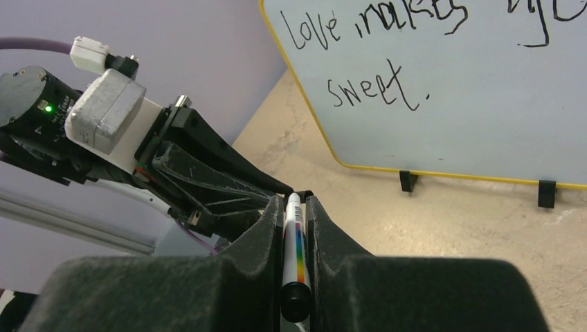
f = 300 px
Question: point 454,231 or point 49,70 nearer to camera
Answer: point 454,231

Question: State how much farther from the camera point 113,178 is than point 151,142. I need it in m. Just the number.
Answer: 0.043

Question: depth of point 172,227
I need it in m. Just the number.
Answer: 0.793

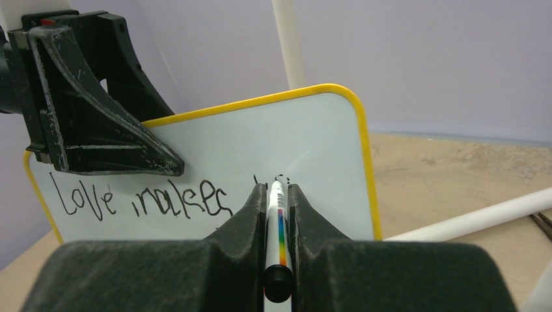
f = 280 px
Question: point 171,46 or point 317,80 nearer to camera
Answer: point 317,80

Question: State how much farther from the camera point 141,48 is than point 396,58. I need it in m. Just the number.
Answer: 0.242

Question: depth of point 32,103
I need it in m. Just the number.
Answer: 0.181

